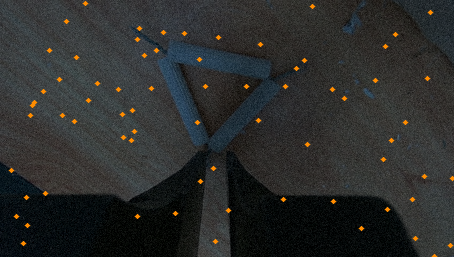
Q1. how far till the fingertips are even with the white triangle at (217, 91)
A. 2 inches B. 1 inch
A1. B

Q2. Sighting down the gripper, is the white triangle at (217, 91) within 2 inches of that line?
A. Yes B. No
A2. A

